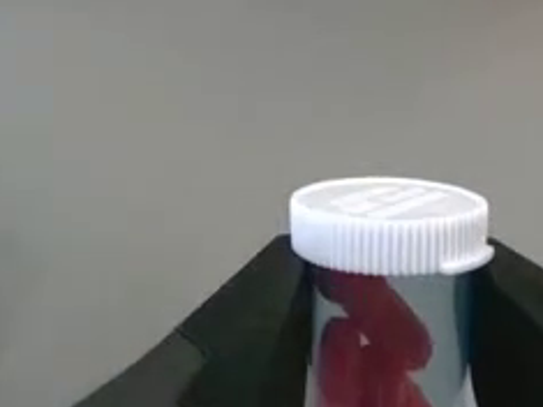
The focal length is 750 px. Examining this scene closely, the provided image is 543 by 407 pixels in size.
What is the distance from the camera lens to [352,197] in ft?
0.35

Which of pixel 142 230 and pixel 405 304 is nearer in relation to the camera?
pixel 405 304

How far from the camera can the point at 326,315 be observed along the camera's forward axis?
98 millimetres

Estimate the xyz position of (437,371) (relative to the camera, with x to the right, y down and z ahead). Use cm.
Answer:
(2.2, 2.2, 9.8)

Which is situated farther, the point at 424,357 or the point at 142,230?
the point at 142,230

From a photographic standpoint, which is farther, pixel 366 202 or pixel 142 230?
pixel 142 230

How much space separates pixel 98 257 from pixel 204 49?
0.09m

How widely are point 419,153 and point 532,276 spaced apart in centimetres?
19.4

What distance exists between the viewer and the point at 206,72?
272 mm

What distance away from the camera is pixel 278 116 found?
0.895 ft

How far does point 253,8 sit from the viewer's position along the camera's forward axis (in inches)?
11.19

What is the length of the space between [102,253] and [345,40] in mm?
123

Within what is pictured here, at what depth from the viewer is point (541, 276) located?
90 mm

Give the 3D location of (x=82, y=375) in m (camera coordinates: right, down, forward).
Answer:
(-0.056, 0.051, 0.233)

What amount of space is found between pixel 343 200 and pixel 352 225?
11 mm

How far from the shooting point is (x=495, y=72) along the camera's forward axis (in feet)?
0.98

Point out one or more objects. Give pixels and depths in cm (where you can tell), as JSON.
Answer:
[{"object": "small clear medicine bottle", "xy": [377, 387]}, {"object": "white cap", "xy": [387, 225], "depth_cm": 9.2}]

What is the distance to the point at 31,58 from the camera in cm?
25.9
